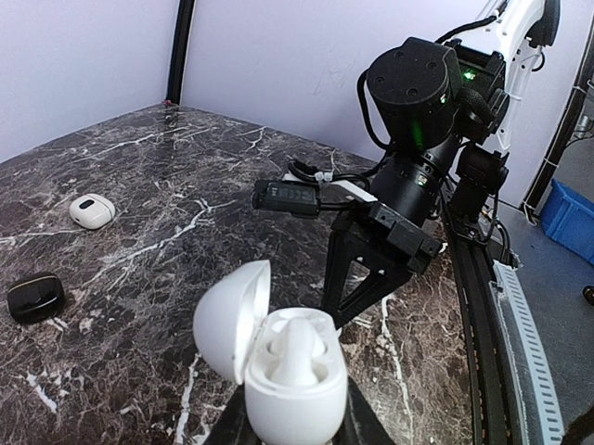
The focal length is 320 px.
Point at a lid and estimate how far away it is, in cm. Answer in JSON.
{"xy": [232, 311], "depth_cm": 7.8}
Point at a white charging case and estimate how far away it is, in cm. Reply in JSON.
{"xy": [91, 210], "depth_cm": 29.9}
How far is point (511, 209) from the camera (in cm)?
67.1
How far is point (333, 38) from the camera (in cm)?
65.4
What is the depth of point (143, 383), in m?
0.190
